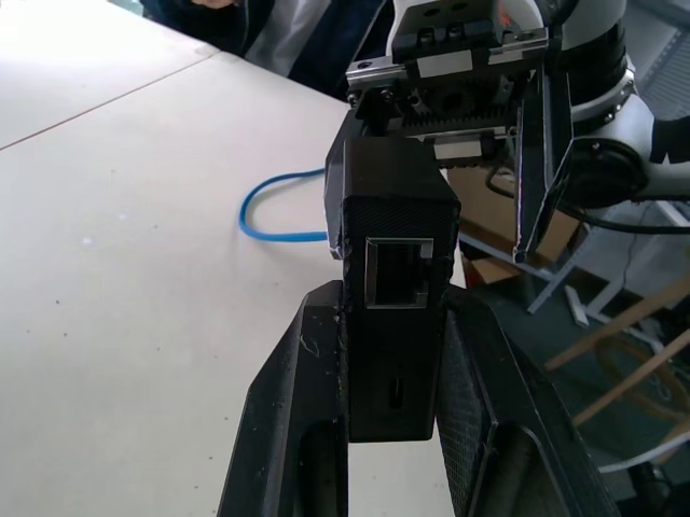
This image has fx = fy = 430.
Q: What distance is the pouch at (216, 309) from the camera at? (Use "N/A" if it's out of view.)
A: N/A
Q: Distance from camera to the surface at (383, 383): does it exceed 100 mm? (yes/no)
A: No
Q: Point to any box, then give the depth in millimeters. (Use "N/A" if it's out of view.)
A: (394, 215), 77 mm
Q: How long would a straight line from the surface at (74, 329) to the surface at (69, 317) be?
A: About 9 mm.
